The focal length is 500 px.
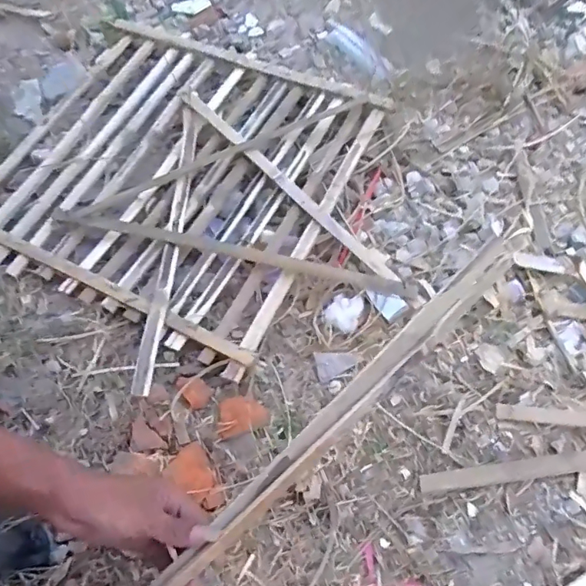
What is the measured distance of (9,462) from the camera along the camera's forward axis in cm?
36.5

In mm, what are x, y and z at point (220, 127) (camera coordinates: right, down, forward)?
(-112, -247, 824)

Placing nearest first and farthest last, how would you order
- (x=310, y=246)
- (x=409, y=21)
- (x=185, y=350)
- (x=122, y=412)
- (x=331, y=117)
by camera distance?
(x=122, y=412)
(x=185, y=350)
(x=310, y=246)
(x=331, y=117)
(x=409, y=21)

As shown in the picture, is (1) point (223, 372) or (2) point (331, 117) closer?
(1) point (223, 372)

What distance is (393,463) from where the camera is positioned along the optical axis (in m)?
0.568

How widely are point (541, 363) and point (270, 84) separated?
23.39 inches

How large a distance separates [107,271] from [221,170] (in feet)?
0.734

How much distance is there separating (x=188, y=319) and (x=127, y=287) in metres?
0.096

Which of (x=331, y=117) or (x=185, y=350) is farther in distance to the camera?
(x=331, y=117)

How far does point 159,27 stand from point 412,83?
0.450 m

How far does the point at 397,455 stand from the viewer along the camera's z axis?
1.882 feet

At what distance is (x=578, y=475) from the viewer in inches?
21.97

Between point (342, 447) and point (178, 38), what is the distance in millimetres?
759

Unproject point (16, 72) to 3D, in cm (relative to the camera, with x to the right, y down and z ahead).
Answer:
(-48.9, -37.8, 95.4)

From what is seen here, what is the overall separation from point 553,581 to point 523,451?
142 mm

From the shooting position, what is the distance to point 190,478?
528 millimetres

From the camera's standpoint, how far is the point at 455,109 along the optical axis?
2.827 ft

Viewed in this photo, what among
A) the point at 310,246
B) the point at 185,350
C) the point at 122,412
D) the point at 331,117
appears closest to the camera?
the point at 122,412

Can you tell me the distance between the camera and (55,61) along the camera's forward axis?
3.128 ft

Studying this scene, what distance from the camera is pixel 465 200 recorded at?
2.560ft

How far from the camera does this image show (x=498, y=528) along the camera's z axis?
529 millimetres

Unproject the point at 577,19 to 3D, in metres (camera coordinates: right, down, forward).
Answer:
(0.491, -0.461, 0.962)

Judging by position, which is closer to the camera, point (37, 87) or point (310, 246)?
point (310, 246)
